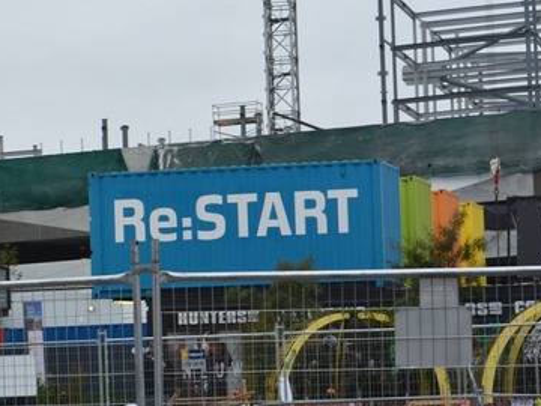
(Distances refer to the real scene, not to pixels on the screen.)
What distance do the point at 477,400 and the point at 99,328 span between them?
2.51 m

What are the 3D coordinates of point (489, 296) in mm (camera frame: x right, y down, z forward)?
(1312, 564, 9249)

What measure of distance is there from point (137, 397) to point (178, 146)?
137 feet

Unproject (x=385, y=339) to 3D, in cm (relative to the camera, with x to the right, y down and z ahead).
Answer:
(68, 80, 904)

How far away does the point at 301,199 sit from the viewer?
3394cm

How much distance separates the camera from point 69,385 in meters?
8.80

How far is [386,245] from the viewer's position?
33.2 metres

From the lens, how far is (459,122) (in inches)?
1884

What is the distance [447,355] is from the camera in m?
8.73

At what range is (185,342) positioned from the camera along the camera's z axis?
9.16 meters

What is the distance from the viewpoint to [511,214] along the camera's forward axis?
32.8 m

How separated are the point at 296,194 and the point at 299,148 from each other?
14151 millimetres

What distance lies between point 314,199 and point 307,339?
2449 cm

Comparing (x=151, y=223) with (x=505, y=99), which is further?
(x=505, y=99)

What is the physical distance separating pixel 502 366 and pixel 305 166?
81.2 feet

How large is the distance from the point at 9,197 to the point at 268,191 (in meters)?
18.5

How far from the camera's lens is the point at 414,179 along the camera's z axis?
36.6m

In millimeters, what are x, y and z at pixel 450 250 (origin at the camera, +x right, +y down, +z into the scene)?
(3781, 1000, 32458)

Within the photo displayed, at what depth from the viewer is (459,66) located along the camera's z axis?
52435 millimetres

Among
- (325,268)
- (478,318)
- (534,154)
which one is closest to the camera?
(478,318)

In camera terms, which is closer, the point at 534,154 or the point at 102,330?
the point at 102,330

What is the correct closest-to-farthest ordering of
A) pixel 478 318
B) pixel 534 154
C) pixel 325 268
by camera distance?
pixel 478 318, pixel 325 268, pixel 534 154
